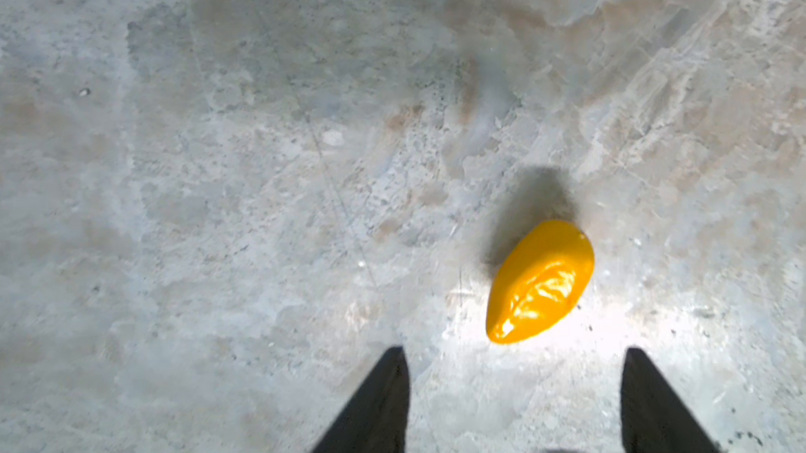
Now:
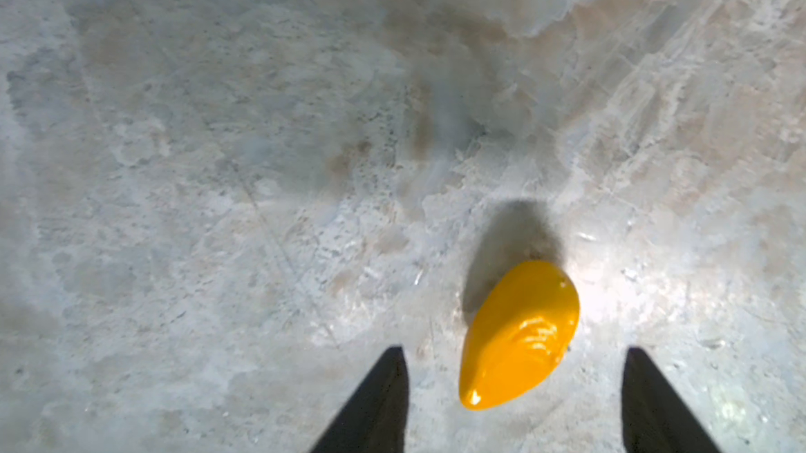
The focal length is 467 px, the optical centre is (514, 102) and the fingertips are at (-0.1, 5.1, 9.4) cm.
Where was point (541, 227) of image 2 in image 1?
[563, 193]
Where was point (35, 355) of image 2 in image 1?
[112, 274]
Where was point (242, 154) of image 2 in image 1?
[315, 107]
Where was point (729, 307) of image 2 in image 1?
[722, 280]
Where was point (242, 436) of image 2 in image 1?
[283, 366]
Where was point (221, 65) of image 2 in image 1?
[306, 29]
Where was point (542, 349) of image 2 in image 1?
[561, 290]
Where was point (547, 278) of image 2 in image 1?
[567, 232]
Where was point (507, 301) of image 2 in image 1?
[531, 251]
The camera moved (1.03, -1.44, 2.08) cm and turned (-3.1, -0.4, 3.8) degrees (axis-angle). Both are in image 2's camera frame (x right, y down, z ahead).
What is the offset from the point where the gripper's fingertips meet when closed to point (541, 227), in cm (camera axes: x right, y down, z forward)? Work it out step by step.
Same point in image 1: (563, 193)
Lens distortion: small
Without the rotation = (563, 193) rotated by (3.1, 0.4, -3.8) degrees = (571, 164)
Shift in y = 164 - 227 = -63 px
Pixels from centre = 164 - 102 = 62 px
Depth = (focal length * move down - pixels from centre * move ahead) / shift = (467 * (-1.44) - 62 * 2.08) / (-63) = (-672.48 - 128.96) / (-63) = -801.44 / (-63) = 12.7 cm
Right of the camera: about 0.7 cm
Down from the camera: about 3.2 cm
From the fingertips = (right, down, depth) - fingertips = (0.7, 3.2, 12.7) - (-0.1, 5.1, 9.4) = (0.8, -1.9, 3.3) cm
Between the fingers? no
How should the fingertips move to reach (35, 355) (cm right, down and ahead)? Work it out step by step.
Same point in image 1: (112, 274)
Lens distortion: small
Without the rotation = (112, 274) rotated by (3.1, 0.4, -3.8) degrees = (137, 270)
Shift in x = 137 - 35 = 102 px
Pixels from centre = 137 - 514 = -377 px
Depth = (focal length * move right - pixels from centre * move ahead) / shift = (467 * 1.03 - (-377) * 2.08) / 102 = (481.01 - (-784.16)) / 102 = 1265.17 / 102 = 12.4 cm
Right of the camera: about -12.8 cm
Down from the camera: about 6.3 cm
From the fingertips = (right, down, depth) - fingertips = (-12.8, 6.3, 12.4) - (-0.1, 5.1, 9.4) = (-12.7, 1.2, 3.0) cm
Between the fingers? no
